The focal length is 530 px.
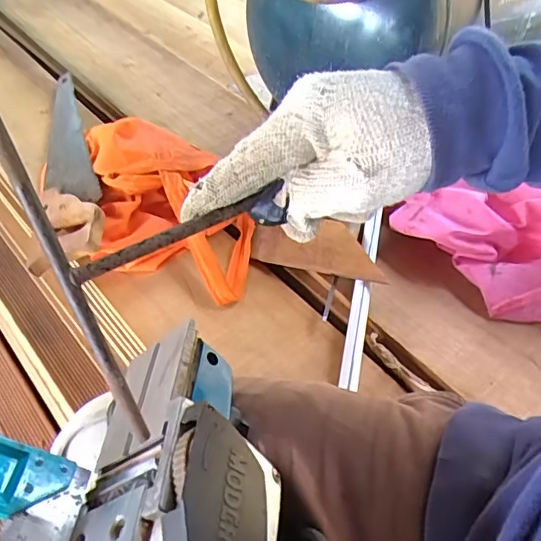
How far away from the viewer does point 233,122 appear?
93.5 cm

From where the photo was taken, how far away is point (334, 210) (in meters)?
0.296

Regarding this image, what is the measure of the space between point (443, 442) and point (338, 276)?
310 millimetres

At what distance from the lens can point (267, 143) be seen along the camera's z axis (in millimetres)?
284

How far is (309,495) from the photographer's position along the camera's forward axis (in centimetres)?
34.2

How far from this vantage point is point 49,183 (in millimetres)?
776

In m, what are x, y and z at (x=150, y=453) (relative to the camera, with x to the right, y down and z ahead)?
(-0.067, 0.102, 0.297)

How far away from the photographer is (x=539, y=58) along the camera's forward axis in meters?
0.294

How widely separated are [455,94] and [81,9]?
1.351 meters

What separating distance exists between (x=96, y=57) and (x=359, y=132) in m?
1.023

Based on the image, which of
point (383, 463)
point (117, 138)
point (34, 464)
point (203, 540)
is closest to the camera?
point (203, 540)

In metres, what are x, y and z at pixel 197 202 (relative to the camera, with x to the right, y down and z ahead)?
(-0.042, -0.039, 0.303)

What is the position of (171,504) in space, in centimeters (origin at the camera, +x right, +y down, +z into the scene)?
(-4.9, 11.5, 26.3)

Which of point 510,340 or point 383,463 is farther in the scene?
point 510,340

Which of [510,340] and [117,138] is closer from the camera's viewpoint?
[510,340]

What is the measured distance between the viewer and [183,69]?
3.537 feet

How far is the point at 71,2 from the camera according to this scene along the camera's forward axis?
1365mm

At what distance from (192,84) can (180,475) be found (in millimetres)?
910

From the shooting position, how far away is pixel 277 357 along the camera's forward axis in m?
0.601

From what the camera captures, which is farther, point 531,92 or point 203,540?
point 531,92

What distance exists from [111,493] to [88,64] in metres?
1.022

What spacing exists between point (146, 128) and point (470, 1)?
48.4 cm

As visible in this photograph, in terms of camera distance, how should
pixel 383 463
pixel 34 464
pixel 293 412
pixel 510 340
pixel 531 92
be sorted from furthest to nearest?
pixel 510 340, pixel 293 412, pixel 383 463, pixel 34 464, pixel 531 92
